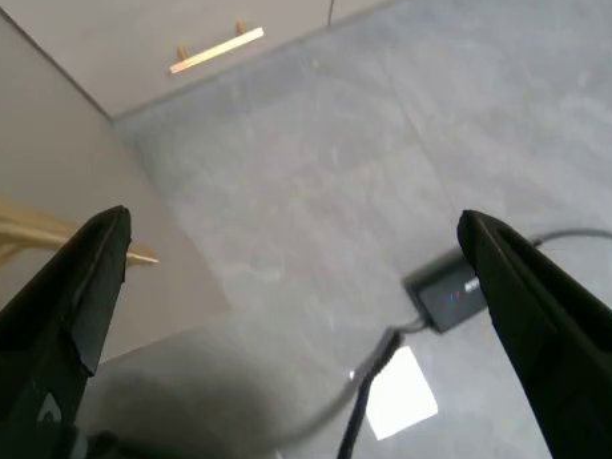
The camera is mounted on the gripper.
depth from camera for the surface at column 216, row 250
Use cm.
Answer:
81.6 cm
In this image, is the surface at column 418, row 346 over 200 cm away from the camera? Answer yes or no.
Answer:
no
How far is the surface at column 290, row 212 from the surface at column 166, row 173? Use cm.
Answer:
25.2 cm
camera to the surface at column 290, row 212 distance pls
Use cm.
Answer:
84.2 cm
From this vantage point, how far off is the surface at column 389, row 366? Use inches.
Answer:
32.4 in
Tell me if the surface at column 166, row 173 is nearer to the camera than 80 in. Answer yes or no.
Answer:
yes
